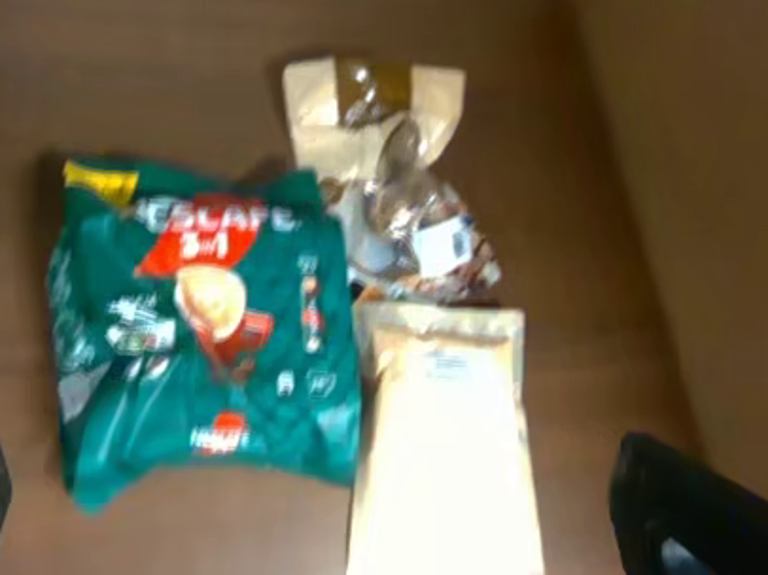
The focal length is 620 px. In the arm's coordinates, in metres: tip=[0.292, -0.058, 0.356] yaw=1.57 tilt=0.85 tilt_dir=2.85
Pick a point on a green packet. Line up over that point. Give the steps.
Green packet: at (199, 288)
Going straight down, the gripper lands at: (149, 474)
Offset right in the image ≈ 0.019 m
Offset up in the image ≈ 0.116 m
Image right, in the arm's axes = (cos(yaw), sin(yaw)) = (cos(1.57), sin(1.57)) = (0.001, 1.000)
Image up, in the arm's axes = (-sin(yaw), cos(yaw)) = (-1.000, 0.001)
Move = offset right × image right + offset up × image up = 0.019 × (0.001, 1.000) + 0.116 × (-1.000, 0.001) = (-0.116, 0.019) m
Goal = tip + move = (0.292, -0.058) + (-0.116, 0.019) = (0.176, -0.039) m
Length of the move = √((-0.116)² + 0.019²) = 0.118 m
Already lined up (within 0.02 m)? 0.118 ≥ 0.02, so no
